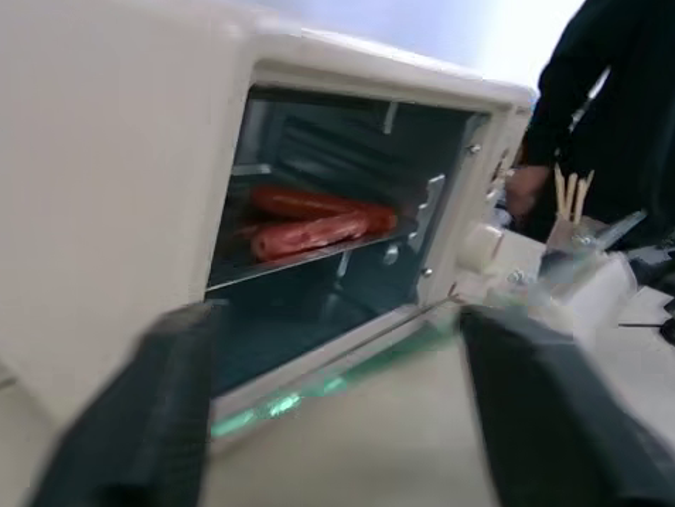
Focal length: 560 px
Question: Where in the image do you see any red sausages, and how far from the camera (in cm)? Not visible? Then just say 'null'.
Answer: column 309, row 220, 32.5 centimeters

